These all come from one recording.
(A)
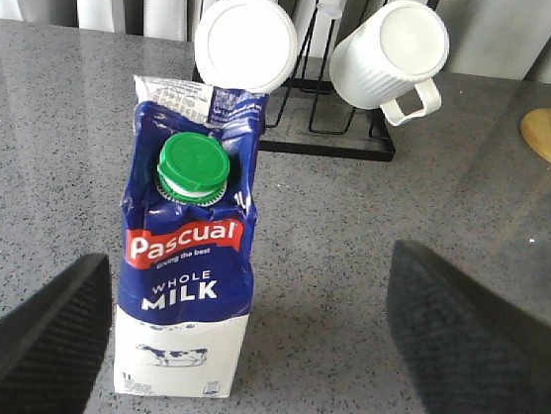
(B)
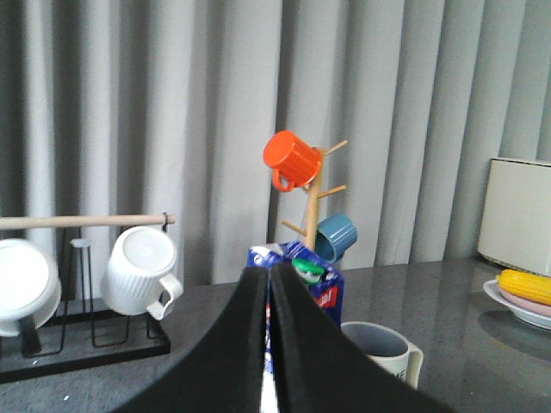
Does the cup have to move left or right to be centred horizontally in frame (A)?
left
